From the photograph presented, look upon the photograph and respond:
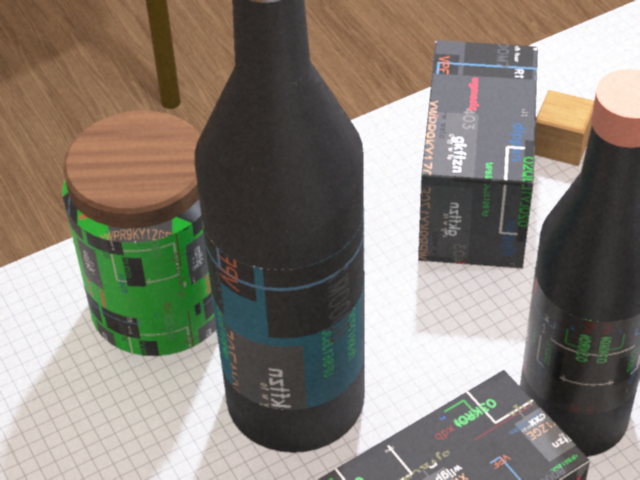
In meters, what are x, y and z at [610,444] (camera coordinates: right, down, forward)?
(0.152, 0.107, 0.743)

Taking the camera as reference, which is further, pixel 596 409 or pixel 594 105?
pixel 596 409

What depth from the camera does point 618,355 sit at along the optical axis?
67.9 cm

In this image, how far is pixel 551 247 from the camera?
25.60 inches

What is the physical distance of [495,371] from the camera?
2.566 feet

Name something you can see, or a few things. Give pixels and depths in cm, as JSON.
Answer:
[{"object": "box", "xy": [478, 154], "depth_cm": 79.0}, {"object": "block", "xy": [563, 127], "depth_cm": 86.4}]

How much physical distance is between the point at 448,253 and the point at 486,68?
0.112 m

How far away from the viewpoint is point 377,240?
0.848 m

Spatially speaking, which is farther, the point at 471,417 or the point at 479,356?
the point at 479,356

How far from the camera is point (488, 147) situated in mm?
793

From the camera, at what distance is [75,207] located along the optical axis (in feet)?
2.387

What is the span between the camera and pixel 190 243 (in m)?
0.732

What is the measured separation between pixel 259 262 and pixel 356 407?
0.148 meters

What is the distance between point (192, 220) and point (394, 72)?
4.444 feet

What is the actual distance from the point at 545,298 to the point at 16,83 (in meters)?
1.509

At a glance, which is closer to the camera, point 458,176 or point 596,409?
point 596,409

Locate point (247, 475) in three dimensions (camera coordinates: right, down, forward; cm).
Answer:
(-3.8, 12.3, 74.2)

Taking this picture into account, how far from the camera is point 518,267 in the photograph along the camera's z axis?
2.718ft
